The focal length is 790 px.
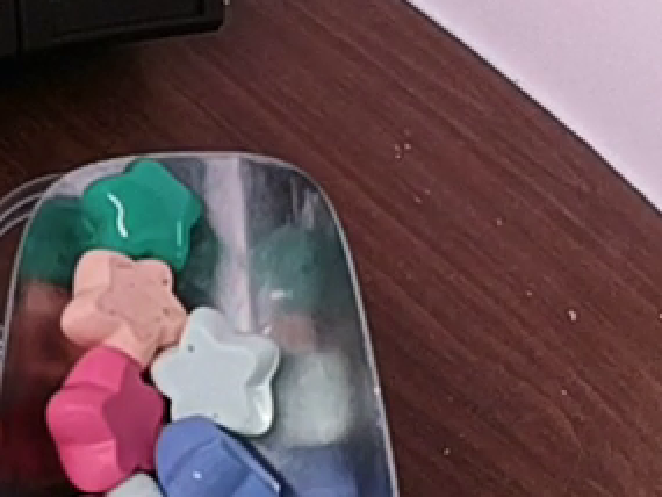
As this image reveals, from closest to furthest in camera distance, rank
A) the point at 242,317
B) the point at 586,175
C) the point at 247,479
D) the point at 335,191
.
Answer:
the point at 247,479, the point at 242,317, the point at 335,191, the point at 586,175

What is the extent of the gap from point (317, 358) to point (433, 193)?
0.335 m

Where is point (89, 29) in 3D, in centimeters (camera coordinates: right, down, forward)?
(-10.5, -10.0, 33.3)

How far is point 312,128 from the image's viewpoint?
1.438 ft

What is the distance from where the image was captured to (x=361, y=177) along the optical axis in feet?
1.416

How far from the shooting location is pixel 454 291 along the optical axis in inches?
16.22

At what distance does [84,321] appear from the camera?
0.391 feet

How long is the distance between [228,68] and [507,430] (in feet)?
0.810

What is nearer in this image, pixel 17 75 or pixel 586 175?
pixel 17 75

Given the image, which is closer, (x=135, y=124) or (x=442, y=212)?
(x=135, y=124)

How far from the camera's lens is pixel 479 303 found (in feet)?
1.366

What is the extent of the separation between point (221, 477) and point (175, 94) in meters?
0.329

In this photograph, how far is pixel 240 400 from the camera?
11.9 centimetres

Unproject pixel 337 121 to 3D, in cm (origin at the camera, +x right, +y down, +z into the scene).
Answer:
(0.5, -7.2, 45.1)

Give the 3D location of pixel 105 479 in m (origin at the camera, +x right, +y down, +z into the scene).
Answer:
(-0.032, 0.033, 0.105)

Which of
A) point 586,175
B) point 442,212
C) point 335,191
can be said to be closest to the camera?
point 335,191

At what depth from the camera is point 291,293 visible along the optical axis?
133 millimetres

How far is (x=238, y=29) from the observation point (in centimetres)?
46.3

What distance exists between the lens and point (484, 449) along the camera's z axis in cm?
36.4

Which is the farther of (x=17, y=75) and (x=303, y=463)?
(x=17, y=75)

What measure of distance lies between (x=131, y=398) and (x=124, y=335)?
0.45 inches

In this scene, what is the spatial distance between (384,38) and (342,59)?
0.050m

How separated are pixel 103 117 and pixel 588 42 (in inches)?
13.74
